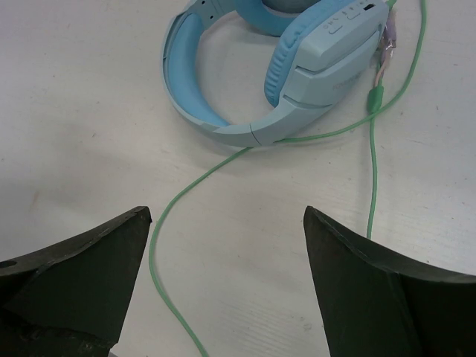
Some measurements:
[INFO] approach-axis distance from fingertips to the headphones seen at (297, 67) (inches): 5
[INFO] the headphones seen at (297, 67) lateral displacement relative to the gripper (inches; use signs: + is left): -2
